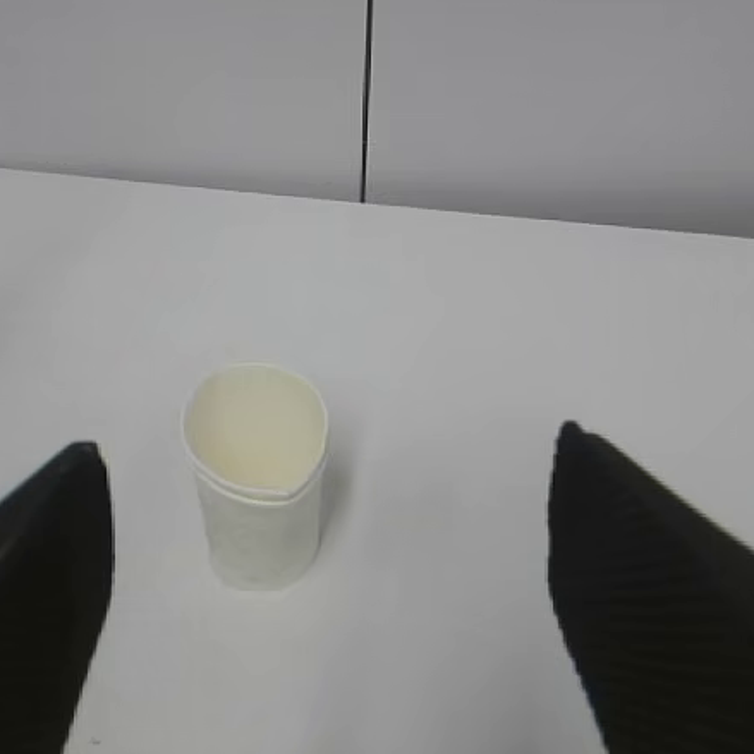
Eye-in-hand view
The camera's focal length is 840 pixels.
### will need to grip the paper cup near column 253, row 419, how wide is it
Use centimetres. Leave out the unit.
5.3

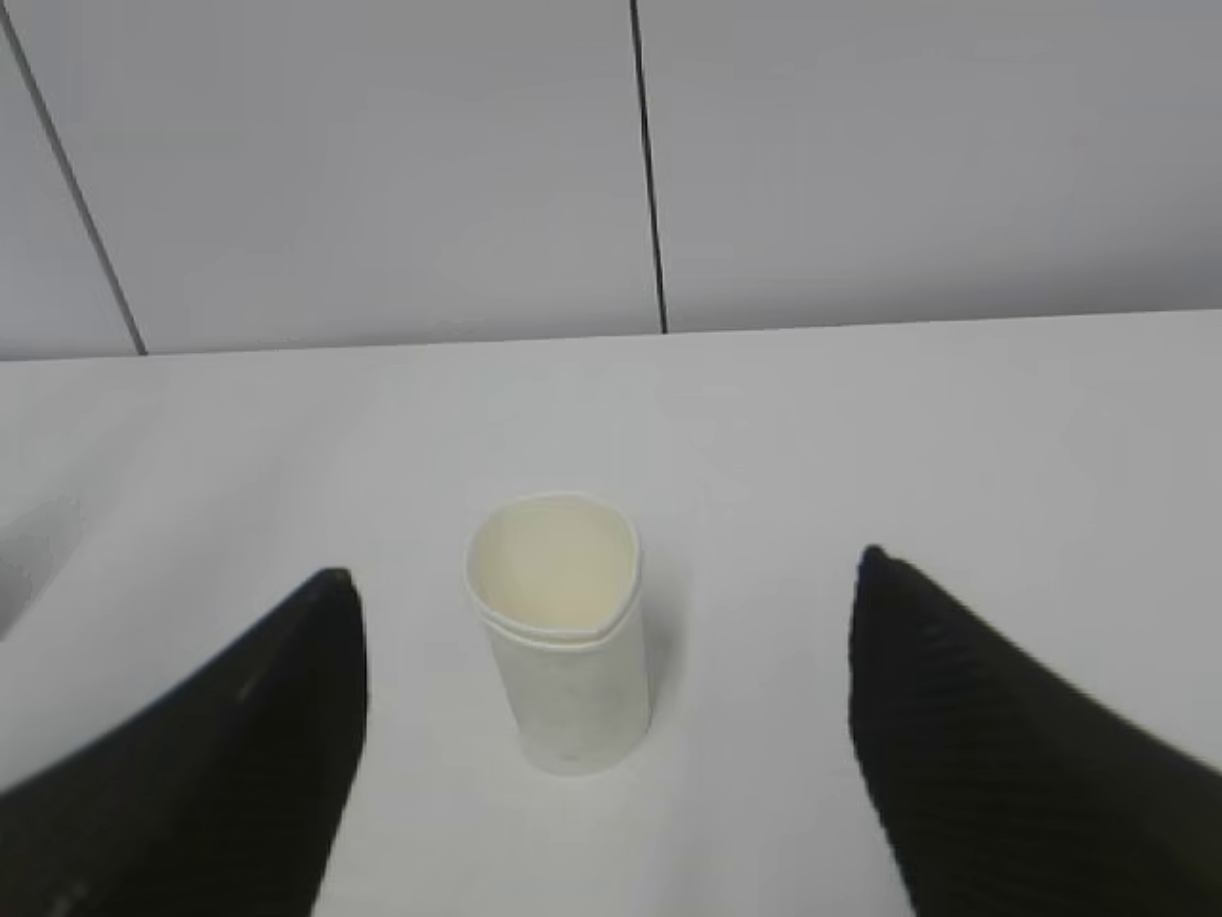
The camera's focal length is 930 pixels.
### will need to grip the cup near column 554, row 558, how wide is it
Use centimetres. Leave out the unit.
5.4

